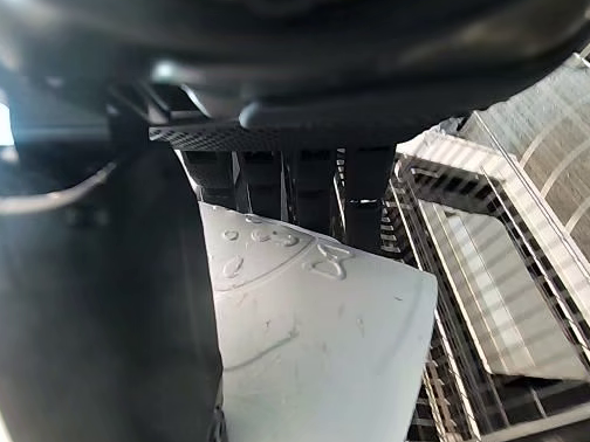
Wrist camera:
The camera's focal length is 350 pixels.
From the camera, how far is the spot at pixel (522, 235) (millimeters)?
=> Approx. 652 millimeters
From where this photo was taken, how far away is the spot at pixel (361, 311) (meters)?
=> Approx. 0.091 meters
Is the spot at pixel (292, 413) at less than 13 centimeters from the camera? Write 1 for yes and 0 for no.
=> 1
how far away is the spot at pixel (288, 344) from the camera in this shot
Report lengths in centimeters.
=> Approx. 8.3 centimeters
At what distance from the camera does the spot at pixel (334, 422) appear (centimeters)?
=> Approx. 7.7 centimeters
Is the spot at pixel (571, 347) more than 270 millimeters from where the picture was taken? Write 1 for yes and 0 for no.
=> 1
